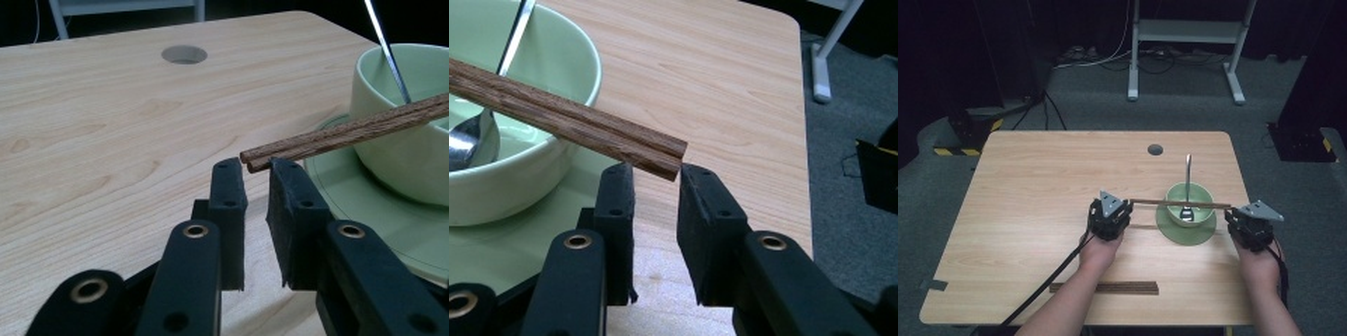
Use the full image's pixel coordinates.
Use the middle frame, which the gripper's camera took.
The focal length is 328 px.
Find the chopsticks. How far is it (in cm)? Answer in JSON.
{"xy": [499, 94], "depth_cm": 10.2}
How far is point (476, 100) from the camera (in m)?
0.114
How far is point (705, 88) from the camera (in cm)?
25.7
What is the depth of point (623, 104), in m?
0.232
